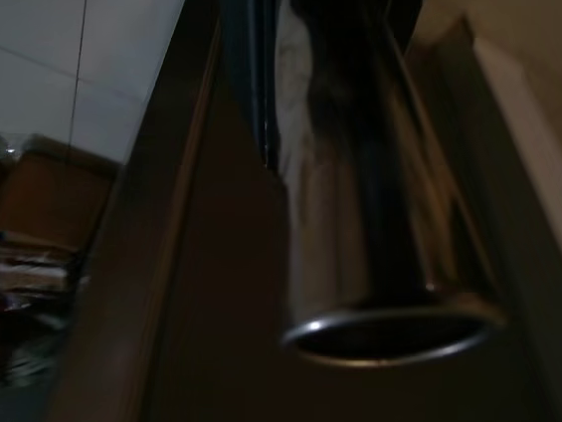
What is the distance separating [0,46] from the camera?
2.734 feet

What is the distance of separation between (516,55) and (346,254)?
39.61 inches

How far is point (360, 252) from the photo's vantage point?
2.40 inches

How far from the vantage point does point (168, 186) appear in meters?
0.308

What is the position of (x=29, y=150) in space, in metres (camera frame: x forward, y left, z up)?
(1.069, 0.704, 0.169)

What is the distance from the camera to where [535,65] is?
0.881 metres

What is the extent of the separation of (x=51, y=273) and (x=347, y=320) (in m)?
1.095

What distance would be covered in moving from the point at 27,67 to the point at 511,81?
1019 millimetres

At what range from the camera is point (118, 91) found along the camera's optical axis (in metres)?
0.913

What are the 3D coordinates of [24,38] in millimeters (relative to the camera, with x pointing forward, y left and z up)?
(820, 548, 369)

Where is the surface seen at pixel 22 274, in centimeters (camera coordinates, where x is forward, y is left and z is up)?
(94.7, 64.6, -15.8)

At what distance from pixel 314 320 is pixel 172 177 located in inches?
11.01

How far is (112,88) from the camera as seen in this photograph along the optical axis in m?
0.906

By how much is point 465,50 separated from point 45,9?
32.95 inches

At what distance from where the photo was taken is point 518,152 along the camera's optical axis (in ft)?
1.996

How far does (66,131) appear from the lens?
1020 millimetres

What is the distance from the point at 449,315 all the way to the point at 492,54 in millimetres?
888

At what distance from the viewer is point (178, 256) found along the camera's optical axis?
0.280m
